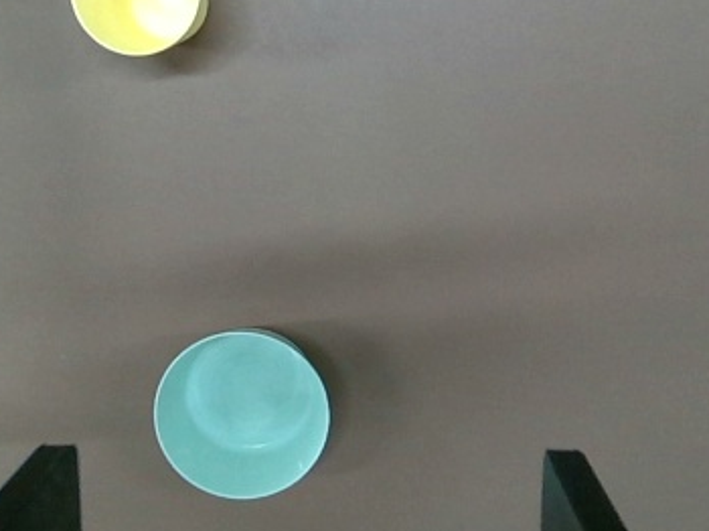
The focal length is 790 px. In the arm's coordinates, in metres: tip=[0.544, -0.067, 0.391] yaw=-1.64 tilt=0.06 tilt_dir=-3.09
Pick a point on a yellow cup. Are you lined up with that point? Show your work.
Yellow cup: pixel (140, 3)
Going straight down, the gripper lands at: (347, 173)
Gap right in the picture ≈ -0.140 m
Gap up in the picture ≈ 0.121 m
Picture right, in the arm's axes = (cos(yaw), sin(yaw)) = (cos(-1.64), sin(-1.64)) = (-0.069, -0.998)
Picture up, in the arm's axes = (-sin(yaw), cos(yaw)) = (0.998, -0.069)
Move = gap right × picture right + gap up × picture up = -0.140 × (-0.069, -0.998) + 0.121 × (0.998, -0.069) = (0.130, 0.131) m
Target = tip + move = (0.544, -0.067) + (0.130, 0.131) = (0.674, 0.064) m
Distance to move = √(0.130² + 0.131²) = 0.185 m
Lined up (within 0.02 m)? 0.185 ≥ 0.02, so no
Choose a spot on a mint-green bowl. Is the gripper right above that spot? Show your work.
Mint-green bowl: pixel (244, 418)
Going straight down, the gripper lands at: (347, 173)
Gap right in the picture ≈ -0.080 m
Gap up in the picture ≈ -0.182 m
Picture right, in the arm's axes = (cos(yaw), sin(yaw)) = (cos(-1.64), sin(-1.64)) = (-0.069, -0.998)
Picture up, in the arm's axes = (-sin(yaw), cos(yaw)) = (0.998, -0.069)
Move = gap right × picture right + gap up × picture up = -0.080 × (-0.069, -0.998) + (-0.182) × (0.998, -0.069) = (-0.176, 0.092) m
Target = tip + move = (0.544, -0.067) + (-0.176, 0.092) = (0.368, 0.025) m
Distance to move = √((-0.176)² + 0.092²) = 0.199 m
Lined up (within 0.02 m)? 0.199 ≥ 0.02, so no
